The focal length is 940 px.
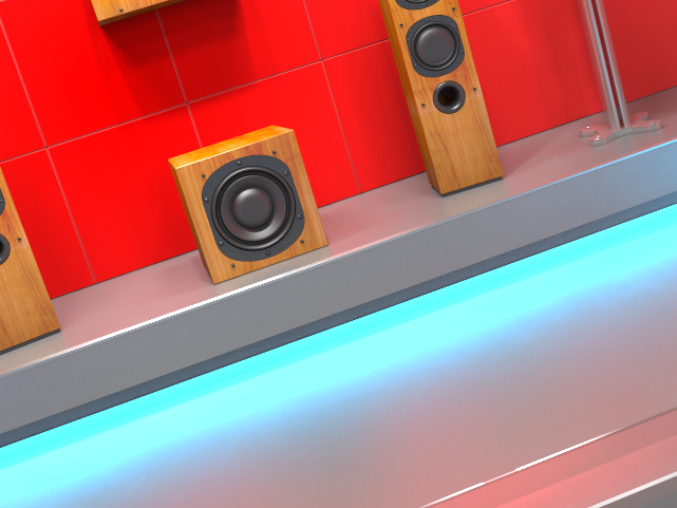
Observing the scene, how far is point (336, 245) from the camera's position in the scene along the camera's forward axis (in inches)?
108

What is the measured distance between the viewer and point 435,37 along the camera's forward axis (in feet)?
9.29

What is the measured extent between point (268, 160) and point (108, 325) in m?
0.66

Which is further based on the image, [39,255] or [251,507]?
[39,255]

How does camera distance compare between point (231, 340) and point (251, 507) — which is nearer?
point (251, 507)

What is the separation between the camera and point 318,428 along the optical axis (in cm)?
218

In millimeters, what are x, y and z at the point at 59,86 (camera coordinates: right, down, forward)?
(-938, -565, 3106)

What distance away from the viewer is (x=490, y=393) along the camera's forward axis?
2092 millimetres

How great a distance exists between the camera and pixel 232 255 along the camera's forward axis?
2719 millimetres

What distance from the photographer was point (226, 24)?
3.20m

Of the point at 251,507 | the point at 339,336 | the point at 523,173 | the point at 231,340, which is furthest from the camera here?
the point at 523,173

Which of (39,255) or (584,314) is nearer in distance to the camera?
(584,314)

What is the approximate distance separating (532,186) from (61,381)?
1.43m

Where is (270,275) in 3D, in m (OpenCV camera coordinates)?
(-0.19, 0.06, 2.64)

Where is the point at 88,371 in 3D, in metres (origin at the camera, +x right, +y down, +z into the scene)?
(-0.67, 0.32, 2.50)

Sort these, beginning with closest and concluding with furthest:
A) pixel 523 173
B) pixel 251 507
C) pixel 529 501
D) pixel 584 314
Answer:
1. pixel 529 501
2. pixel 251 507
3. pixel 584 314
4. pixel 523 173

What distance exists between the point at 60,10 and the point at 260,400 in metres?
1.52

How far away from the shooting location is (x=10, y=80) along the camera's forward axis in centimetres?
307

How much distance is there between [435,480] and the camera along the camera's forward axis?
5.89ft

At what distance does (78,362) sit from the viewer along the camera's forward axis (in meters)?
2.49

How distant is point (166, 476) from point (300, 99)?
5.20 ft

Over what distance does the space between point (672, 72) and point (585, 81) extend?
36 cm

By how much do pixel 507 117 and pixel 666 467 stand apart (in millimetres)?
3254
